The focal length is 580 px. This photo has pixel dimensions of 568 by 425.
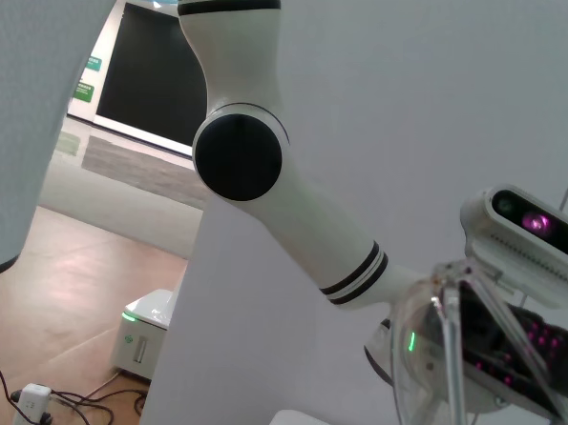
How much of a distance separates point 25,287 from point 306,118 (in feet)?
7.797

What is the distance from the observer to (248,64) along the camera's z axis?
39.7 centimetres

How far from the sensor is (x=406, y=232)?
67.8 cm

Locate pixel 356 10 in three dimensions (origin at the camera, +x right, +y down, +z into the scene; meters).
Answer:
(0.083, -0.232, 0.665)

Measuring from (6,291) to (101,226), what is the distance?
1.201 metres

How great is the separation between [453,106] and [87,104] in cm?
434.3

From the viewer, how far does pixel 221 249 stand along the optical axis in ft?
2.390

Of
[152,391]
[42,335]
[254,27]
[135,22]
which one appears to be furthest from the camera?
[135,22]

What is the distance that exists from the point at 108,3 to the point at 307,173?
1.490ft

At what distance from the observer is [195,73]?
438.0cm

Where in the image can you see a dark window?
(148, 78)

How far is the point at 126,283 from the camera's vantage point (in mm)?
3055

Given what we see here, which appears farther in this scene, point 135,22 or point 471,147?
point 135,22

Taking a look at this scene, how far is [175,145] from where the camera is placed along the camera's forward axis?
4486mm

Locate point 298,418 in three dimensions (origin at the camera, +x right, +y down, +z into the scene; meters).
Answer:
(0.017, 0.249, 0.700)

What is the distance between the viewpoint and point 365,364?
703mm

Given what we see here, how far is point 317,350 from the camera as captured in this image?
714mm

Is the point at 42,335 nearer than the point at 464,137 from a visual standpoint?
No
